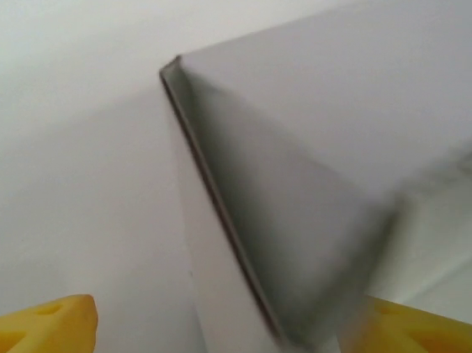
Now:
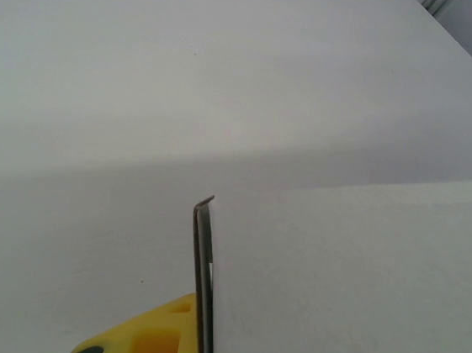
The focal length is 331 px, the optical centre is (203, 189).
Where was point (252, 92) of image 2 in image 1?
out of view
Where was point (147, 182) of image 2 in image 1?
out of view
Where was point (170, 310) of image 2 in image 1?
on the gripper
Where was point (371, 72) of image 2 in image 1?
out of view
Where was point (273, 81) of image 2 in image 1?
out of view
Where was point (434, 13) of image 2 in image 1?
out of view
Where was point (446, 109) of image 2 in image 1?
out of view
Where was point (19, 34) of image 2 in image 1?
out of view
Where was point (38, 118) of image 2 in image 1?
out of view
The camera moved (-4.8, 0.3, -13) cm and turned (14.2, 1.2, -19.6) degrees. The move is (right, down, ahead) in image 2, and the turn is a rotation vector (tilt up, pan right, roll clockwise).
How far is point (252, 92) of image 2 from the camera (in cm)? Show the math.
In image 1: out of view, so can't triangulate
Depth by eye ≈ 37.9 cm
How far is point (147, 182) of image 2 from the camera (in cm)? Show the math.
In image 1: out of view, so can't triangulate
Depth by eye ≈ 27.2 cm
